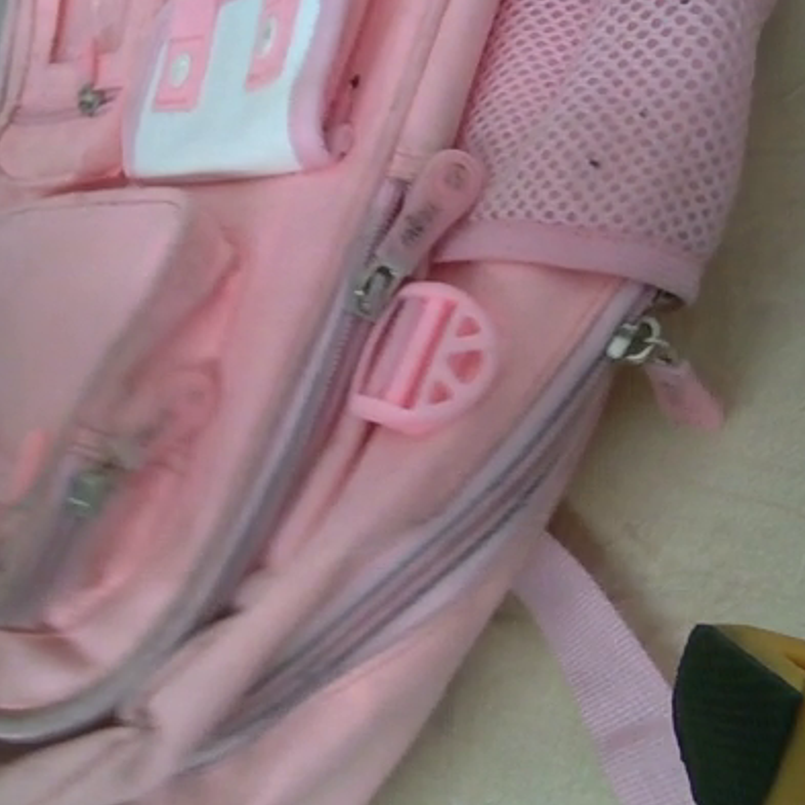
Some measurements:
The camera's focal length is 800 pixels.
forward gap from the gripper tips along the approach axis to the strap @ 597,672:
7.3 cm
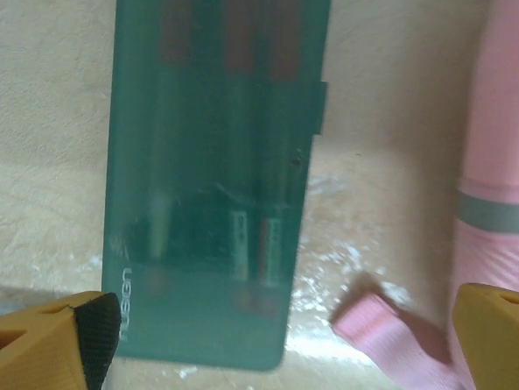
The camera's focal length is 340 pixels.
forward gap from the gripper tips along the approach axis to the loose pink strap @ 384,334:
3.4 cm
